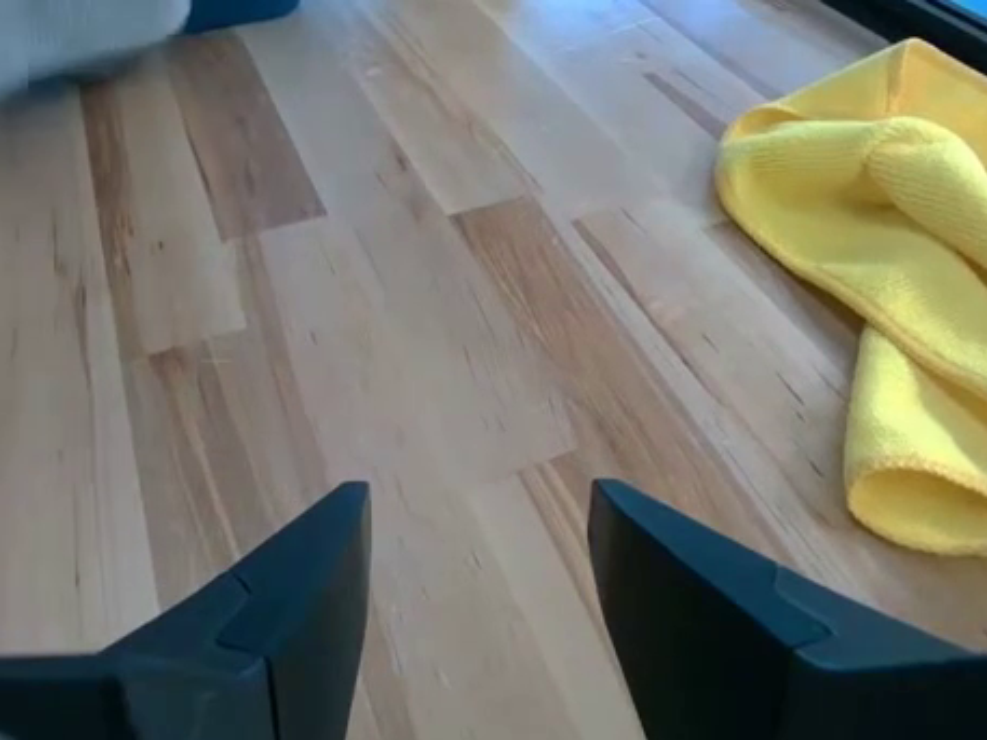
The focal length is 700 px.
The planar move that aligns the end effector with the yellow towel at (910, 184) is 16.5 cm to the right and 3.7 cm up.
To be level with the yellow towel, the gripper must still advance 16.4 cm.
